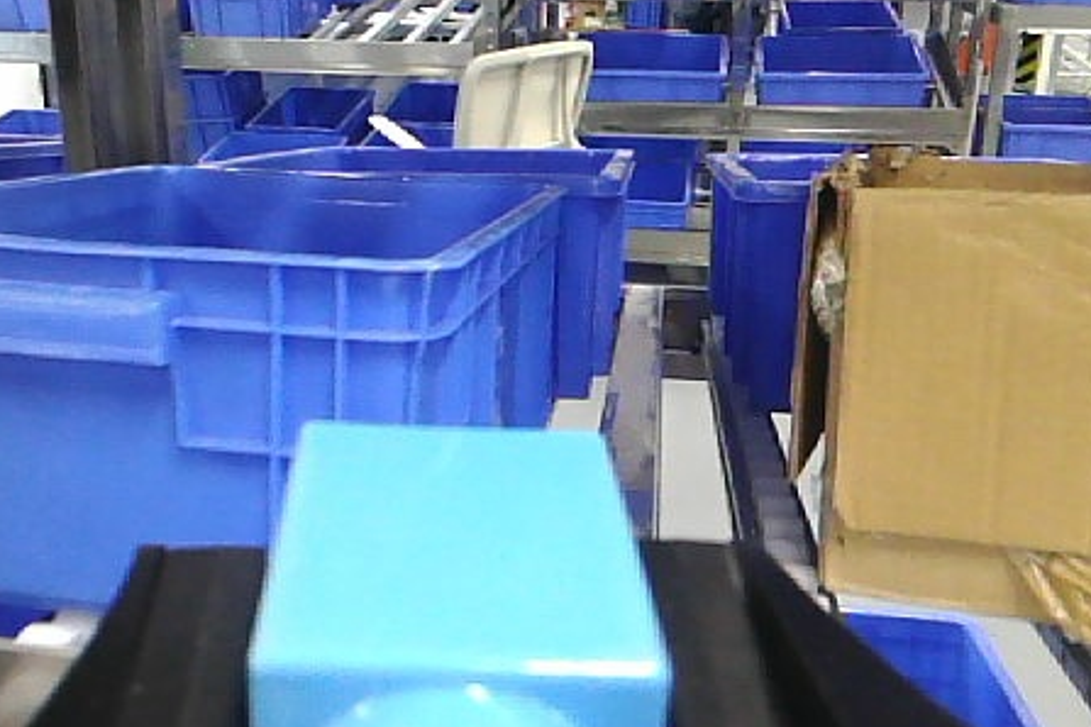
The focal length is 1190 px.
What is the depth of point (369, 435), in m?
0.116
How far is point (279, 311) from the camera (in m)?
0.441
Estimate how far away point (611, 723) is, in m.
0.087
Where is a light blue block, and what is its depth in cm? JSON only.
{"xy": [460, 662], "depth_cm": 8.7}
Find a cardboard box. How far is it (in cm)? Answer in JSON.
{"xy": [1014, 386], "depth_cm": 50.9}
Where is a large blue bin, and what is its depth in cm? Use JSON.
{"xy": [591, 257], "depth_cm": 84.5}
